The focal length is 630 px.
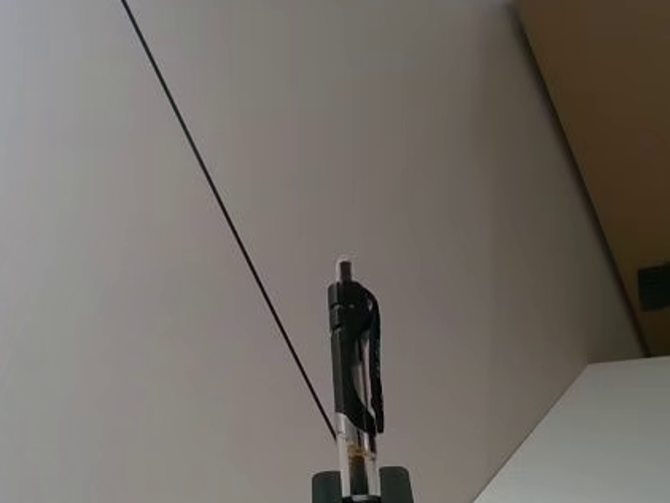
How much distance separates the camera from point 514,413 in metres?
0.751

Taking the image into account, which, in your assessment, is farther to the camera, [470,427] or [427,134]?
[427,134]

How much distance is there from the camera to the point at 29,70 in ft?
1.531

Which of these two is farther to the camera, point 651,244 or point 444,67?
point 651,244

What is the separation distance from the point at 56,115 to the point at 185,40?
14.4 centimetres

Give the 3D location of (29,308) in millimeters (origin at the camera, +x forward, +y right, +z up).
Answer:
(429, -210, -39)

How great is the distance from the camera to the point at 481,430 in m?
0.705

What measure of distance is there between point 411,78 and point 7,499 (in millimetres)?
594

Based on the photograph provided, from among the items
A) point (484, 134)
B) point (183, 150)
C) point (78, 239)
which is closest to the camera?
point (78, 239)

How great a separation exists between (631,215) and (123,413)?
0.745 meters

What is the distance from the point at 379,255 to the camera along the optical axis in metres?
0.662

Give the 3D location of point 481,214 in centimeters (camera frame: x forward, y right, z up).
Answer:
(79.2, 18.4, 4.6)

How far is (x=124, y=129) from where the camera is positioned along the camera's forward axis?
50.5cm

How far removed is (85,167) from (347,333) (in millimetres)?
359

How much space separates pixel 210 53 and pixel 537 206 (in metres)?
0.512

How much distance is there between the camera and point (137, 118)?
0.515 m

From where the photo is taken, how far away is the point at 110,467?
0.437 metres

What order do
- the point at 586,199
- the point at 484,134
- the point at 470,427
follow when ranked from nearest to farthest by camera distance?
1. the point at 470,427
2. the point at 484,134
3. the point at 586,199

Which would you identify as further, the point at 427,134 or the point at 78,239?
the point at 427,134

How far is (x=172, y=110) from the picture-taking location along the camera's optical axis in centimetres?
53.7

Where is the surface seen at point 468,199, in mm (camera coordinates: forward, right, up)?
(781, 166, 63)

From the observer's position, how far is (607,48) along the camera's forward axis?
2.716 feet

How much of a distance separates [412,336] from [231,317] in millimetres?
221
